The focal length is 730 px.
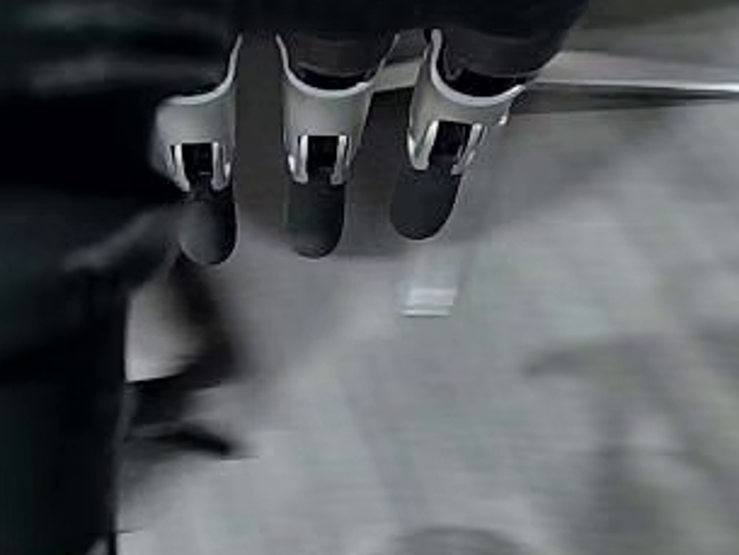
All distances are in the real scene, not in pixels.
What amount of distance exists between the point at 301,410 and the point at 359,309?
0.400 ft

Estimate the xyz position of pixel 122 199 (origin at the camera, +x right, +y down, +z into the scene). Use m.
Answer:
(-0.021, -0.006, 0.059)

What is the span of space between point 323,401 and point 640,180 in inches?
14.09

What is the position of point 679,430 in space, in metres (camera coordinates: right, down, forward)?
(0.236, 0.119, 0.596)

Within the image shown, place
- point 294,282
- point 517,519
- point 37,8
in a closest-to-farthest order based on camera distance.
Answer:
point 37,8 → point 517,519 → point 294,282

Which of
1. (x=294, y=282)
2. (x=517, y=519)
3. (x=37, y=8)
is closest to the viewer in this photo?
(x=37, y=8)

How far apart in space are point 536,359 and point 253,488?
31.9cm

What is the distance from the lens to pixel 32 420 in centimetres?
5.9

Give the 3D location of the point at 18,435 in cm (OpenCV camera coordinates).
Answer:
(-2.9, 1.3, 5.8)

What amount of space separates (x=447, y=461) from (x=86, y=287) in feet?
2.087

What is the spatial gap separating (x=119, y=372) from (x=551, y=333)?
2.036ft

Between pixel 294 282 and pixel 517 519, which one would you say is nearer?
pixel 517 519

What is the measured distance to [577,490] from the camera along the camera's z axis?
2.007 ft

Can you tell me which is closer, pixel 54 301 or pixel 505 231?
pixel 54 301

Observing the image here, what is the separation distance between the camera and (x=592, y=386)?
632 millimetres

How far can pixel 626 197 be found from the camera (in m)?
0.667

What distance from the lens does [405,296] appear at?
73.6 centimetres

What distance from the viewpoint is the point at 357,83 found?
4.77 inches

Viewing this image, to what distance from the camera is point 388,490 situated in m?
0.682

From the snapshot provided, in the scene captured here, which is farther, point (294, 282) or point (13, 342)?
point (294, 282)

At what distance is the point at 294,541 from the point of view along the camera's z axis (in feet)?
2.324

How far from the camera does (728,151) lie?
0.643 metres
